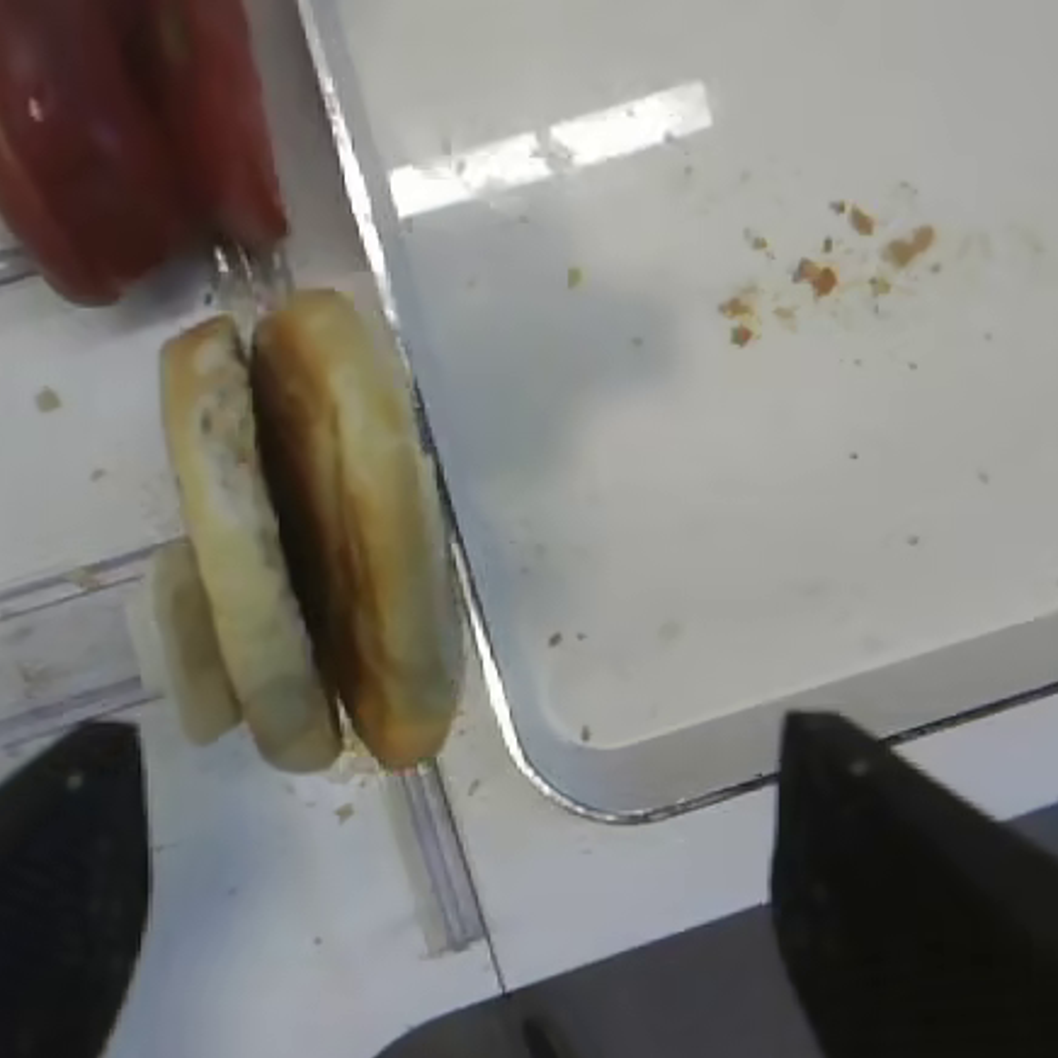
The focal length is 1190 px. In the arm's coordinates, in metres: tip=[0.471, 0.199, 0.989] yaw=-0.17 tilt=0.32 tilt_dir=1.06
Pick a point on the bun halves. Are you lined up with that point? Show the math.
Bun halves: at (321, 559)
Spot straight below the gripper: (410, 668)
Error right in the image ~ -0.014 m
Error up in the image ~ 0.015 m
Image right, in the arm's axes = (cos(yaw), sin(yaw)) = (cos(-0.17), sin(-0.17)) = (0.986, -0.169)
Image up, in the arm's axes = (-sin(yaw), cos(yaw)) = (0.169, 0.986)
Move = error right * image right + error up * image up = -0.014 * (0.986, -0.169) + 0.015 * (0.169, 0.986) = (-0.011, 0.017) m
New position = tip + move = (0.471, 0.199) + (-0.011, 0.017) = (0.460, 0.216) m
Length of the move = sqrt((-0.011)**2 + 0.017**2) = 0.02025 m
Lined up (within 0.02 m)? 0.02025 >= 0.02, so no
